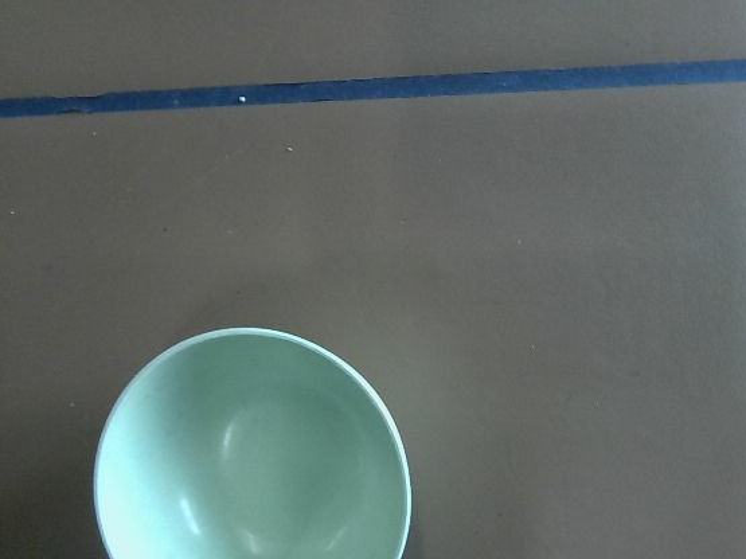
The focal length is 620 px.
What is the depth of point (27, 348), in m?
0.326
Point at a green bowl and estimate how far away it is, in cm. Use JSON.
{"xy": [256, 500], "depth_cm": 30.0}
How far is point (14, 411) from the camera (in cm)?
32.8
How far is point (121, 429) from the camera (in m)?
0.268
